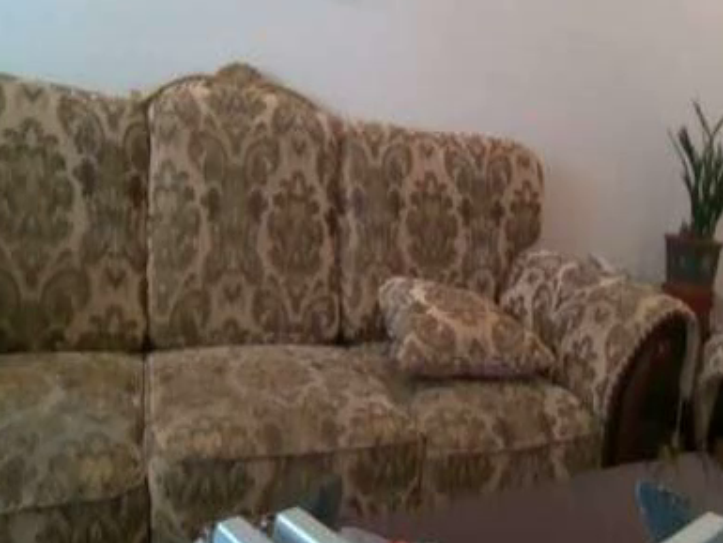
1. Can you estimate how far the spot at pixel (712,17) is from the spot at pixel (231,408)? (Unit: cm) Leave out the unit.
257.0
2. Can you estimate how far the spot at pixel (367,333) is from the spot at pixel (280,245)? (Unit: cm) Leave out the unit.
32.8
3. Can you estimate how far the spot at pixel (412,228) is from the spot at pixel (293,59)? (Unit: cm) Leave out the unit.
59.5
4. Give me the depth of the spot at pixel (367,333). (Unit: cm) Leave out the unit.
189.8
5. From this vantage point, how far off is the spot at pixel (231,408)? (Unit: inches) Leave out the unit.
52.6
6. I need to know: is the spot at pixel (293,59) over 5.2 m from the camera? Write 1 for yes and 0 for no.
0
